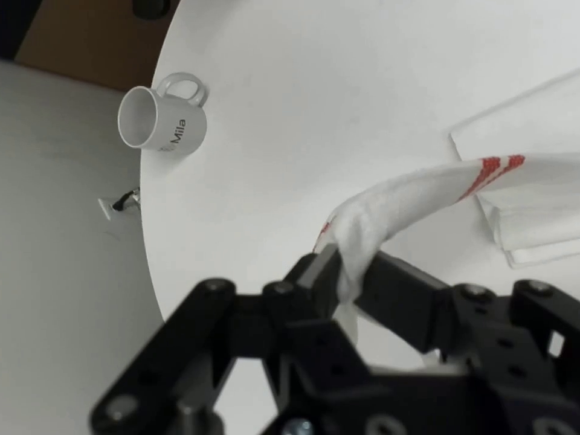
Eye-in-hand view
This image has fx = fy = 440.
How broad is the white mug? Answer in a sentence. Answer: To fit around the white mug, the fingers should spread 0.117 m.
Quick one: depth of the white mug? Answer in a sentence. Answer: From the viewpoint of this photo, the white mug is 0.583 m away.
